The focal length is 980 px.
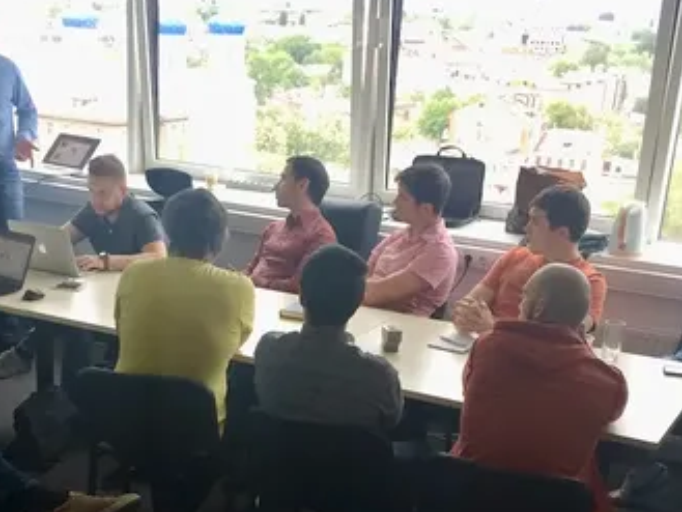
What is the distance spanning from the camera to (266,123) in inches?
203

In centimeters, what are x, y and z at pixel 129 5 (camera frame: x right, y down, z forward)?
(-115, -137, 529)

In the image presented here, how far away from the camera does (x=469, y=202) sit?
4.50 metres

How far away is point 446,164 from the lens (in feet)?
14.8

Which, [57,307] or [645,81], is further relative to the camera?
[645,81]

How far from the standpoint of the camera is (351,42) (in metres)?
4.78

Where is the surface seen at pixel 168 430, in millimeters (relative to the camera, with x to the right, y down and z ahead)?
(-460, 465, 2581)

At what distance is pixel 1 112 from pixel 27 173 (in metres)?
0.68

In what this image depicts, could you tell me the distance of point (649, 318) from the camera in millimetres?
4120

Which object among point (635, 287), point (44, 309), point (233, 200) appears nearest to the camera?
point (44, 309)

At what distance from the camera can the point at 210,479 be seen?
9.18 feet

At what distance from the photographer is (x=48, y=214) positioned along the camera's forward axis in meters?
5.54

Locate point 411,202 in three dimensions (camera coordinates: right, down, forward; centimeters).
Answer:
(26, -20, 366)

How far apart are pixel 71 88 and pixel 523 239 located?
296 centimetres

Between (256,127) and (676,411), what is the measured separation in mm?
3065

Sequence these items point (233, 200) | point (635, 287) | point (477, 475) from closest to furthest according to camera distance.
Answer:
point (477, 475)
point (635, 287)
point (233, 200)

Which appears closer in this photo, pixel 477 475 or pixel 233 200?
pixel 477 475

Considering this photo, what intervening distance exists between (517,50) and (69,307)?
2.37 metres

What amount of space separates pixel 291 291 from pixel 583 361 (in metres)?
1.74

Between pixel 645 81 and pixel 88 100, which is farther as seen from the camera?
pixel 88 100

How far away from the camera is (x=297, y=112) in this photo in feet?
16.6

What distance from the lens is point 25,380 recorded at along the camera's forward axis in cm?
440

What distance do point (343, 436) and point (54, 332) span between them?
1753mm
